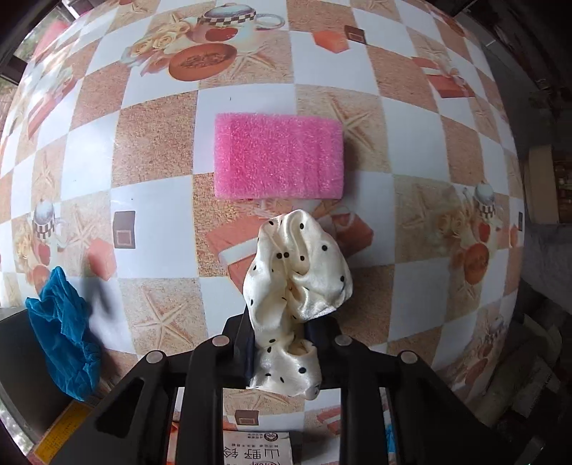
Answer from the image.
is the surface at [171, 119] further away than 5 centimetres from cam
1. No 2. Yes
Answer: 2.
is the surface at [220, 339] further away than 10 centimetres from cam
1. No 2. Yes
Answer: 1.
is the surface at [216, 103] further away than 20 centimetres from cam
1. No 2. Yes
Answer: 1.
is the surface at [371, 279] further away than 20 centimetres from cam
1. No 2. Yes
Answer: 1.
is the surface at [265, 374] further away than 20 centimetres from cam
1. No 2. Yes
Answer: 1.
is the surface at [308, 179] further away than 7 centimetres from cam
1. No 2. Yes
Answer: 2.
